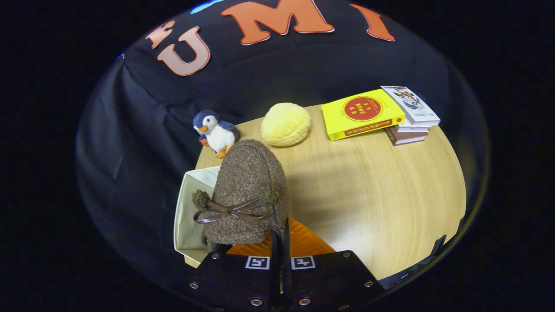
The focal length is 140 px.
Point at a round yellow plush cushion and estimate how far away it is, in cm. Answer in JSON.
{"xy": [285, 124], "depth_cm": 40.8}
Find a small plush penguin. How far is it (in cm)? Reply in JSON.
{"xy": [215, 131], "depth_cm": 49.4}
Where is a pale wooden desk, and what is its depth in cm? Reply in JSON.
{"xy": [381, 199], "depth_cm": 30.0}
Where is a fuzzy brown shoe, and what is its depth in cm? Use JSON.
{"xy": [248, 190], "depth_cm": 13.0}
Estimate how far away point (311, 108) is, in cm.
58.0
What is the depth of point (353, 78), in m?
0.445
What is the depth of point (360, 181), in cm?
35.0
